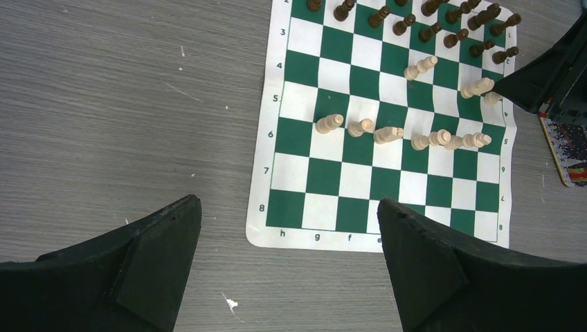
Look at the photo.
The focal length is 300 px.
fingertip distance (the green-and-white chequered board located at (324, 176)) (inches) ... 6.6
side offset from the gripper to the small cream pawn located at (329, 122) (inches; count left as positive) ... -1.5
jaw tips to the small cream pawn located at (329, 122) forward along the tool axis (inches) ... 5.5
